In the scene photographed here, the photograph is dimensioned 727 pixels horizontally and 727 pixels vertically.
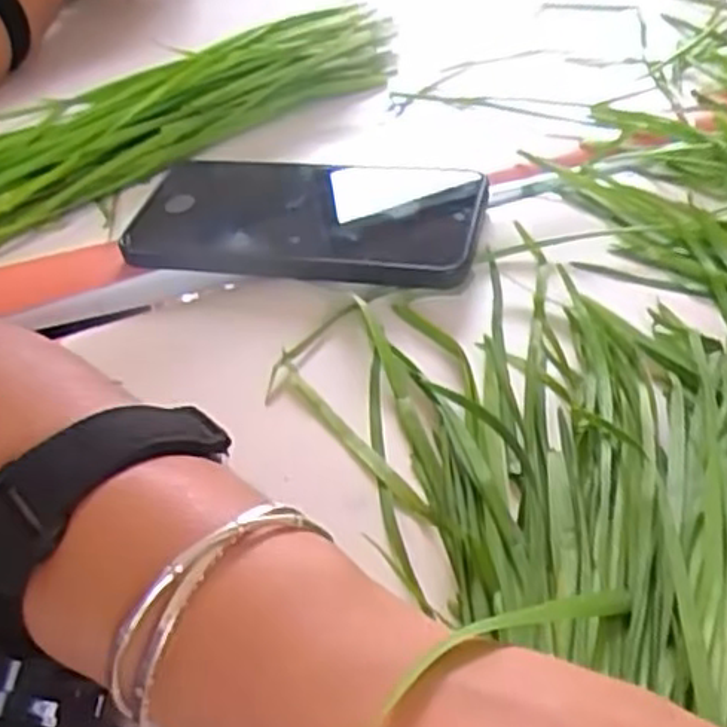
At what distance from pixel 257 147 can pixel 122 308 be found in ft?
0.46

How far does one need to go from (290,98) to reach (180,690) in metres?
0.39

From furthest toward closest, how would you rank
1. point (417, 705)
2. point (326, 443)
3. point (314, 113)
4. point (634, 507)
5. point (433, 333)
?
point (314, 113), point (433, 333), point (326, 443), point (634, 507), point (417, 705)

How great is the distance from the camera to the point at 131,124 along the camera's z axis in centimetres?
47.7

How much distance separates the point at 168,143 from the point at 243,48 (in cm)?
6.7

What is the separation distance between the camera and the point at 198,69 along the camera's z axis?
1.592 feet

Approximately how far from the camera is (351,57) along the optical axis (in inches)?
20.58

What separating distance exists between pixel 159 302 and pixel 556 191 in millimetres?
195

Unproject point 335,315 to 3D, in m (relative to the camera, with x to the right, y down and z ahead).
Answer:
(-0.012, -0.020, 0.379)

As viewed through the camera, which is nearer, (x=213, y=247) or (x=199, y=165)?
(x=213, y=247)

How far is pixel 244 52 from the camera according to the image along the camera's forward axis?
0.49 metres

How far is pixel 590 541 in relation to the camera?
10.82 inches

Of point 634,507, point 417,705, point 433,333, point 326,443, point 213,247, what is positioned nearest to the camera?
point 417,705

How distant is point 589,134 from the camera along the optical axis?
46.3cm

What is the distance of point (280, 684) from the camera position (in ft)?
0.62

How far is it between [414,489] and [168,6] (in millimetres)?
535

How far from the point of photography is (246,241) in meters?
0.41

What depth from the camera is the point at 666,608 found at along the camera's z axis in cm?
24.5

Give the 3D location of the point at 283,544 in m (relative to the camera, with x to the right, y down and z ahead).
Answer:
(-0.019, 0.043, 0.215)

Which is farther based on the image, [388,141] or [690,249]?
[388,141]

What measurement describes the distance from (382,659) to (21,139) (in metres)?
0.39

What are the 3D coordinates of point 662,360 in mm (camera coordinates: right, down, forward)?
(114, -1, 345)
